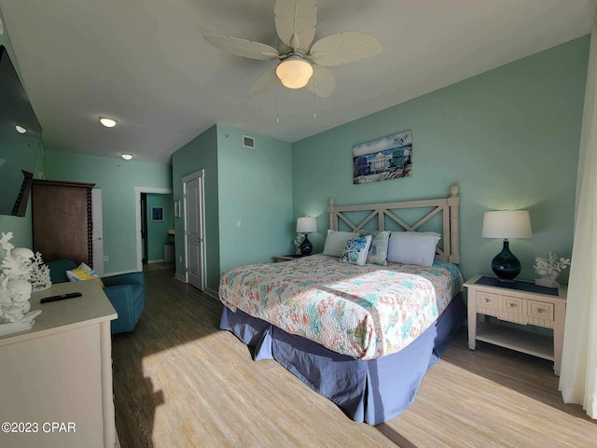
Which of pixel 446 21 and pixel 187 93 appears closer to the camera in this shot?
pixel 446 21

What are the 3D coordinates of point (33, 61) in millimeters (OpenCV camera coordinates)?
(-2453, -1504, 2238)

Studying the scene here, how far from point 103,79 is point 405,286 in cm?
360

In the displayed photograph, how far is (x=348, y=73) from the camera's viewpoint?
8.27 ft

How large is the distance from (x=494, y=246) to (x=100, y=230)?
6476 millimetres

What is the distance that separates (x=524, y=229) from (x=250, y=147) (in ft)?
12.4

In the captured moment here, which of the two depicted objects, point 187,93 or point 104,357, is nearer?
point 104,357

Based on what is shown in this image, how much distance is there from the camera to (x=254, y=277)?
2.37m

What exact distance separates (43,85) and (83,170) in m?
3.22

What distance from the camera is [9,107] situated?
1.31 m

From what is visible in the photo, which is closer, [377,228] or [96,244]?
[377,228]

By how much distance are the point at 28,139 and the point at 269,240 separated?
10.6 feet

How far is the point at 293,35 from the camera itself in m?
1.61

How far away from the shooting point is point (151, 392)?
180cm

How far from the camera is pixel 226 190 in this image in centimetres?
388

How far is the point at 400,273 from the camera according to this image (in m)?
2.33

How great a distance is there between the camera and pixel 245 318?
246 centimetres

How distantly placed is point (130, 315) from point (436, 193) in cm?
380

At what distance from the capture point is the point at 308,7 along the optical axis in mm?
1400

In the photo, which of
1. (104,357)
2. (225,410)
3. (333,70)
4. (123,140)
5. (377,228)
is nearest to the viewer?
(104,357)

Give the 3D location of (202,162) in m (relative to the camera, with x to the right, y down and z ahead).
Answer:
(-1.67, -1.07, 4.24)

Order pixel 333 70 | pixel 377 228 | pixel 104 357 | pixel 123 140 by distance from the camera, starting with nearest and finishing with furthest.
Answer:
pixel 104 357 → pixel 333 70 → pixel 377 228 → pixel 123 140

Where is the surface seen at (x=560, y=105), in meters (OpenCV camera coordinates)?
(2.40, -1.09, 2.22)
